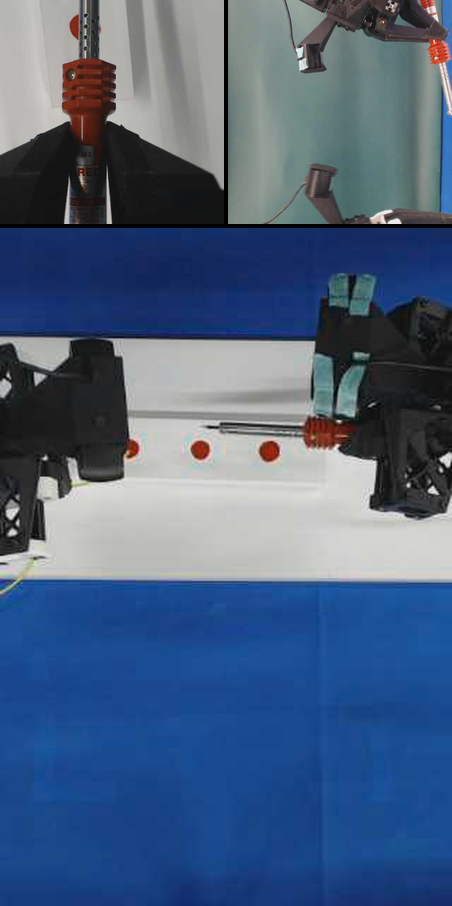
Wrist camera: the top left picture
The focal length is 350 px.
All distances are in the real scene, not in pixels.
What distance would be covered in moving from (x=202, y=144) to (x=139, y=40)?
90 mm

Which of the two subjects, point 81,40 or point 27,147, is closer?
point 27,147

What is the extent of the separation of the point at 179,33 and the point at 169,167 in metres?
0.183

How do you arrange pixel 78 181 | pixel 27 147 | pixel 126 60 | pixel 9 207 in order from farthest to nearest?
pixel 126 60, pixel 78 181, pixel 27 147, pixel 9 207

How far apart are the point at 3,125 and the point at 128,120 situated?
9.2 centimetres

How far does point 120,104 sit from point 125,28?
0.181 ft

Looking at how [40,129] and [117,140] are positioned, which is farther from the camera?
[40,129]

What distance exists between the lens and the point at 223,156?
26.3 cm

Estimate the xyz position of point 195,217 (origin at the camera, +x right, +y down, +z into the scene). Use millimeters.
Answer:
(17, 21, 71)

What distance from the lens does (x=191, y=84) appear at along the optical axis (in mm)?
258

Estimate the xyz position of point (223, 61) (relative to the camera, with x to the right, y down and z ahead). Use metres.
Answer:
(0.080, -0.037, 0.258)

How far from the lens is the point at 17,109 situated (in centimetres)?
25.0

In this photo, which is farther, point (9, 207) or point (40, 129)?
point (40, 129)

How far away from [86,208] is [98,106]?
0.043 m

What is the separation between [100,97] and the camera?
0.148m

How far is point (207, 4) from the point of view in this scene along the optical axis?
0.833 ft

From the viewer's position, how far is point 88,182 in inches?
5.68

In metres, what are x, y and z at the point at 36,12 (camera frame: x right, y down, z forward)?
(-0.054, -0.071, 0.245)

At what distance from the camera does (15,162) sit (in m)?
0.091

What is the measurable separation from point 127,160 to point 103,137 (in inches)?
2.12

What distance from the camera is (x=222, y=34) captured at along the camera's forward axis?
256mm

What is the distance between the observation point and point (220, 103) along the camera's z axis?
260 millimetres

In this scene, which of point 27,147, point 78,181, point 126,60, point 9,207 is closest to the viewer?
point 9,207
